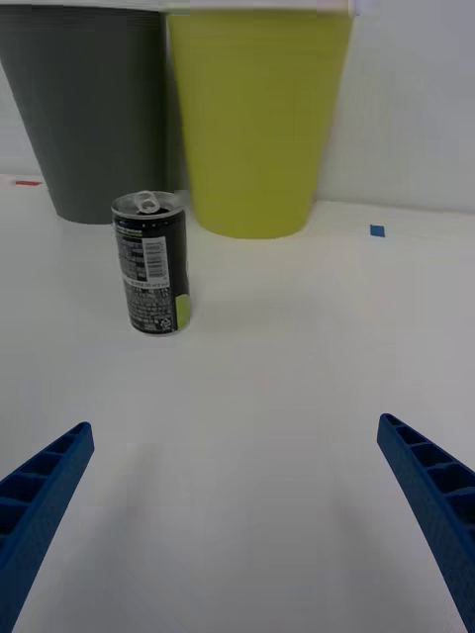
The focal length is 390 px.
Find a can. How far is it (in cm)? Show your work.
Position in the image: (150, 262)
Edges: (147, 190), (155, 335)
Size in the image = √((155 − 147)² + (335 − 190)²) = 145 px
Real size ≈ 11.1 cm
Depth = focal length × real size ÷ size in the image = 390 × 11.1 ÷ 145 = 29.9 cm
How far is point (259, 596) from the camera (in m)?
0.169
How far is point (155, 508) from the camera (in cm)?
20.0
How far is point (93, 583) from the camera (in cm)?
17.2
